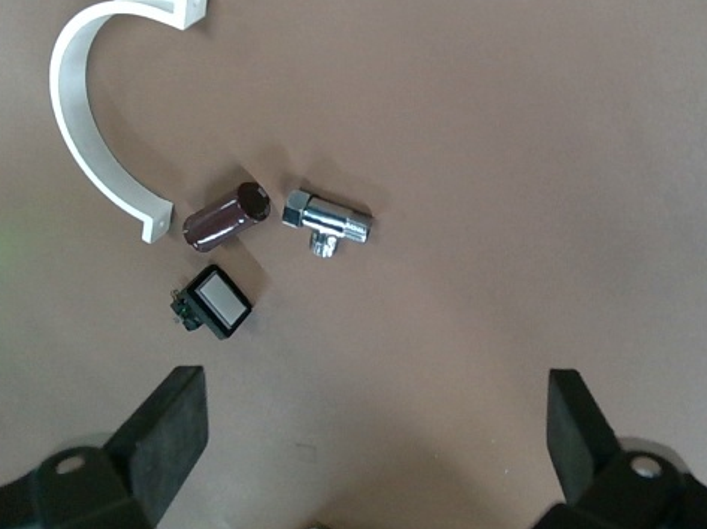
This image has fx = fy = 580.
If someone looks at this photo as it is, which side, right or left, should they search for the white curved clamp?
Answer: Left
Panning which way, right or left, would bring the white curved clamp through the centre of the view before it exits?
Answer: Left
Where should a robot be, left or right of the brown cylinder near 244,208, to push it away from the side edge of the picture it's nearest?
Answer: Left
